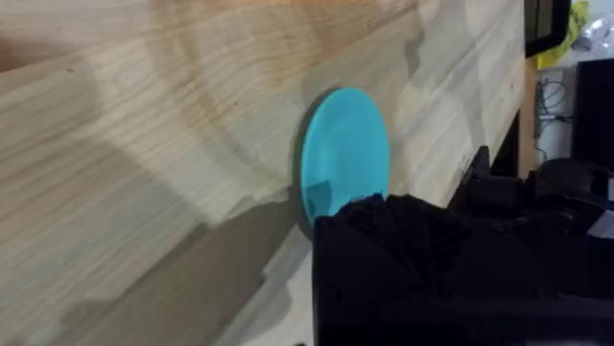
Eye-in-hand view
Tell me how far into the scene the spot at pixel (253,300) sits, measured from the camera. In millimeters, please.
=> about 198 mm
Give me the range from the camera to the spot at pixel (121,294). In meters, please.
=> about 0.141 m
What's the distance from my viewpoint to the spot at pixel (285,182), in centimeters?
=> about 21.2 cm
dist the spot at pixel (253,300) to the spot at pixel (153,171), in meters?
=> about 0.094 m
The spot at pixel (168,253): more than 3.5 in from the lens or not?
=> yes
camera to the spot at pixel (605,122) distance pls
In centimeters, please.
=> about 187.1 cm
